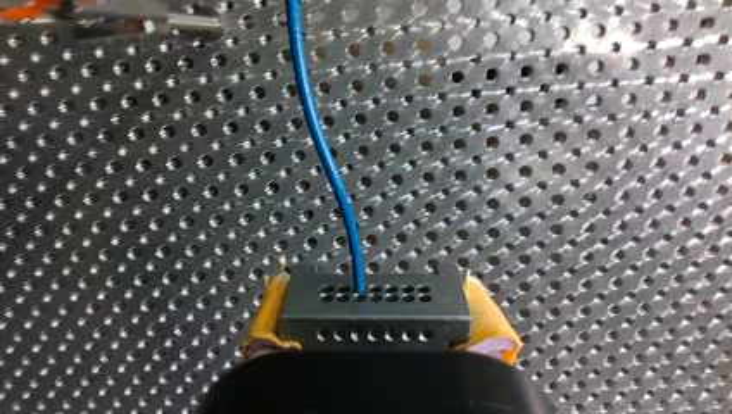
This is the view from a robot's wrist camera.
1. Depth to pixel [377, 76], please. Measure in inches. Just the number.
12.2
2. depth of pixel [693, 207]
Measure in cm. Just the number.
32.8
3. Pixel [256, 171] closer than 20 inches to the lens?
yes
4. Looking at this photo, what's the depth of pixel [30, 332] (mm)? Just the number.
377
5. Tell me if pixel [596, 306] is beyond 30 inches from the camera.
no
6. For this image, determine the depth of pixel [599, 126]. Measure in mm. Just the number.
314
